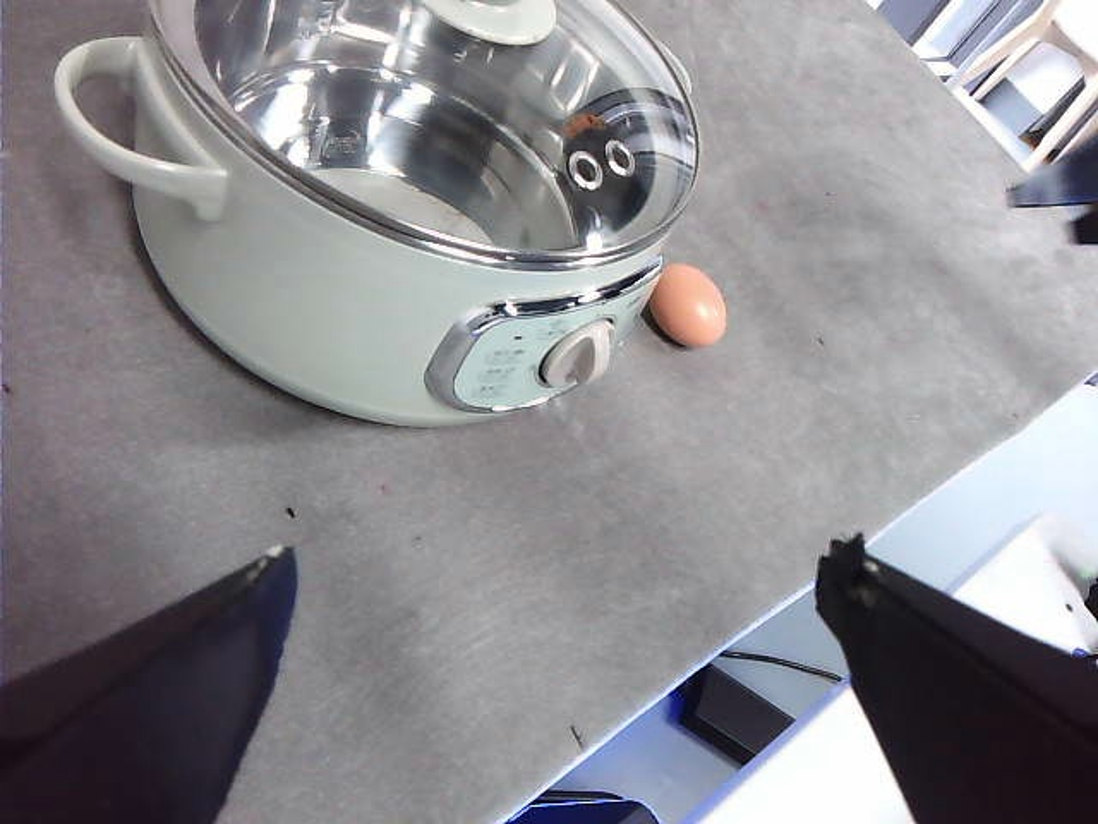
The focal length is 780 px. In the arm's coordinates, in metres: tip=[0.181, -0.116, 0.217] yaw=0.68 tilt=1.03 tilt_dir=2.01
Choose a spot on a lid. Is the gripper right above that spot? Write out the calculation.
Lid: at (438, 121)
Spot straight below the gripper: (353, 797)
Gap right in the image ≈ -0.013 m (measured parallel to the ground, though from here the point appears right of the landing spot)
Gap up in the image ≈ 0.336 m
Image right, in the arm's axes = (cos(yaw), sin(yaw)) = (cos(0.68), sin(0.68)) = (0.778, 0.629)
Image up, in the arm's axes = (-sin(yaw), cos(yaw)) = (-0.629, 0.778)
Move = gap right · image right + gap up · image up = -0.013 · (0.778, 0.629) + 0.336 · (-0.629, 0.778) = (-0.221, 0.253) m
Target = tip + move = (0.181, -0.116) + (-0.221, 0.253) = (-0.040, 0.137) m
Distance to move = √((-0.221)² + 0.253²) = 0.336 m
Lined up (within 0.02 m)? 0.336 ≥ 0.02, so no
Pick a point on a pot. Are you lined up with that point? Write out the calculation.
Pot: at (326, 309)
Spot straight below the gripper: (353, 797)
Gap right in the image ≈ -0.049 m
Gap up in the image ≈ 0.151 m
Image right, in the arm's axes = (cos(yaw), sin(yaw)) = (cos(0.68), sin(0.68)) = (0.778, 0.629)
Image up, in the arm's axes = (-sin(yaw), cos(yaw)) = (-0.629, 0.778)
Move = gap right · image right + gap up · image up = -0.049 · (0.778, 0.629) + 0.151 · (-0.629, 0.778) = (-0.133, 0.087) m
Target = tip + move = (0.181, -0.116) + (-0.133, 0.087) = (0.048, -0.029) m
Distance to move = √((-0.133)² + 0.087²) = 0.159 m
Lined up (within 0.02 m)? 0.159 ≥ 0.02, so no
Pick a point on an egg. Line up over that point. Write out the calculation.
Egg: at (688, 304)
Spot straight below the gripper: (353, 797)
Gap right in the image ≈ 0.159 m
Gap up in the image ≈ 0.281 m
Image right, in the arm's axes = (cos(yaw), sin(yaw)) = (cos(0.68), sin(0.68)) = (0.778, 0.629)
Image up, in the arm's axes = (-sin(yaw), cos(yaw)) = (-0.629, 0.778)
Move = gap right · image right + gap up · image up = 0.159 · (0.778, 0.629) + 0.281 · (-0.629, 0.778) = (-0.053, 0.319) m
Target = tip + move = (0.181, -0.116) + (-0.053, 0.319) = (0.128, 0.203) m
Distance to move = √((-0.053)² + 0.319²) = 0.323 m
Lined up before moving (within 0.02 m)? 0.323 ≥ 0.02, so no
